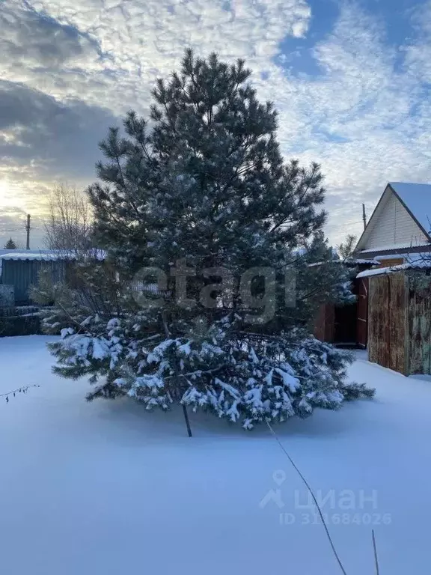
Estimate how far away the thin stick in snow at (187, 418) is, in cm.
349.4
